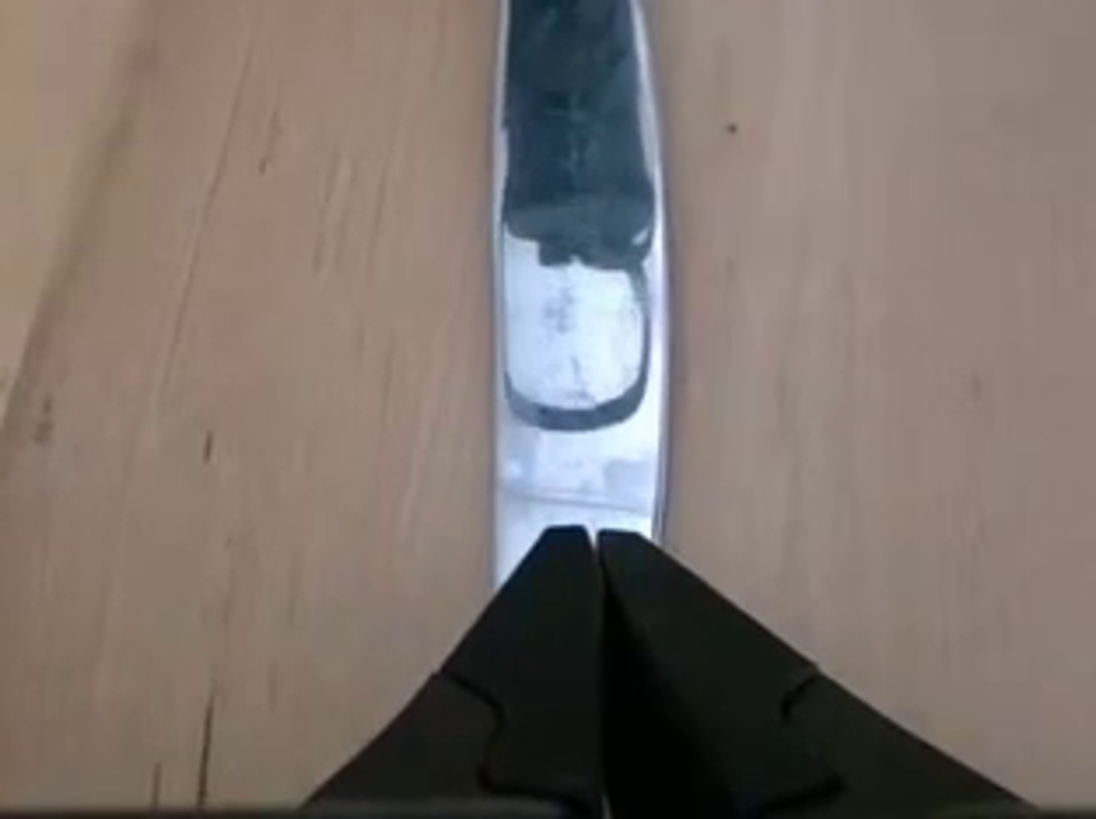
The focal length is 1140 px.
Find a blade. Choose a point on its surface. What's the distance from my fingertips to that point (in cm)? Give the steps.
Where the fingertips would meet: at (597, 594), depth ~ 11.0 cm
Blade: at (576, 211), depth ~ 12.3 cm
Ahead = object depth - fingertip depth = 12.3 - 11.0 = 1.3 cm
Right of the fingertips ~ -0.1 cm
Down from the fingertips ~ -3.9 cm
Straight-line distance = sqrt(ahead**2 + right**2 + down**2) = sqrt(1.3**2 + (-0.1)**2 + (-3.9)**2) = 4.1 cm
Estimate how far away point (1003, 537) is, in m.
0.114
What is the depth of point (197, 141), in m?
0.136
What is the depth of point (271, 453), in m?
0.123
